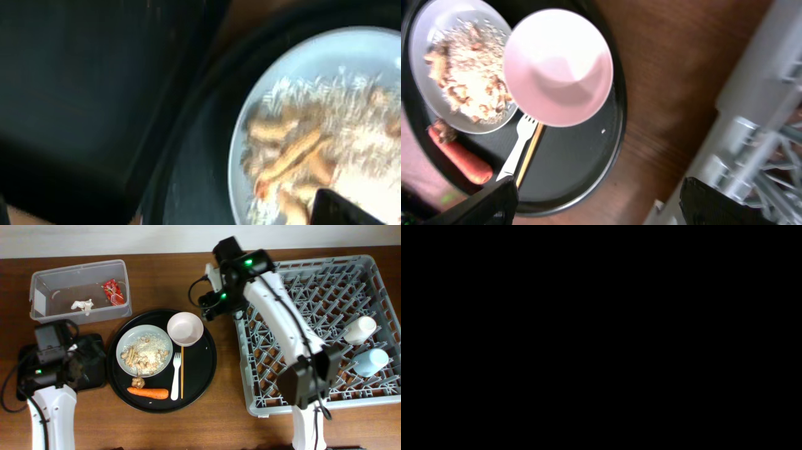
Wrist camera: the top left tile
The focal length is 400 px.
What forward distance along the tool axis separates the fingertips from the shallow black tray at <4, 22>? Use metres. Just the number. 0.180
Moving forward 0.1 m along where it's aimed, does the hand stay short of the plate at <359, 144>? yes
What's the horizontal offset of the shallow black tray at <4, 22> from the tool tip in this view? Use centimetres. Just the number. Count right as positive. -10.5
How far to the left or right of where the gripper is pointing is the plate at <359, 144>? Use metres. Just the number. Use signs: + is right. 0.129
